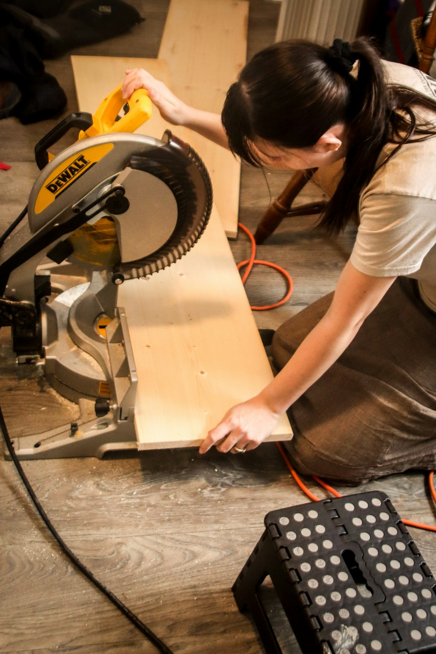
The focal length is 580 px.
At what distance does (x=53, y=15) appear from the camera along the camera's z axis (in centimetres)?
269

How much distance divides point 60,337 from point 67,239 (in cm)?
31

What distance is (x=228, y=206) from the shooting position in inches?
77.5

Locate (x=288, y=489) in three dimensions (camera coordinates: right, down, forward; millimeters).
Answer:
(167, 385, 1378)

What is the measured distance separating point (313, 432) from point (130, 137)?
0.77 meters

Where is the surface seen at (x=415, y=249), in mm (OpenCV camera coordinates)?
(341, -134, 1004)

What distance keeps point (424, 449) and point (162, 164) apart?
0.90m

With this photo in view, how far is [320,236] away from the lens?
2.09 meters

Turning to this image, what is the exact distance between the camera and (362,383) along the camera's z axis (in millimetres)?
1357

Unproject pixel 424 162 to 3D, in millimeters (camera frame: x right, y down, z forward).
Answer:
(341, -271, 959)

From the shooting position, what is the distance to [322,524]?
1.01m

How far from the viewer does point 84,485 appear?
130 cm

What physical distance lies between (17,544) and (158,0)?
290cm

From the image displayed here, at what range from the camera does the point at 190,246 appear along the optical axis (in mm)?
1229

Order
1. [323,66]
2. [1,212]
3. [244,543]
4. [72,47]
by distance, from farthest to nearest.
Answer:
[72,47]
[1,212]
[244,543]
[323,66]

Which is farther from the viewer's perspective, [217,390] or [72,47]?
[72,47]

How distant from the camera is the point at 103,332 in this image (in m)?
1.41

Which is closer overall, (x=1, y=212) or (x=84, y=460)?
(x=84, y=460)

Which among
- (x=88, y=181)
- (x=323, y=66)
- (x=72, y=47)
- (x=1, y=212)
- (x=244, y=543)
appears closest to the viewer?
(x=323, y=66)

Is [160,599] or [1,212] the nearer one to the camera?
[160,599]

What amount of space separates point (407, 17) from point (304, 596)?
7.01ft

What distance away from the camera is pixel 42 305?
139 cm

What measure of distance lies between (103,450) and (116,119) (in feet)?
2.38
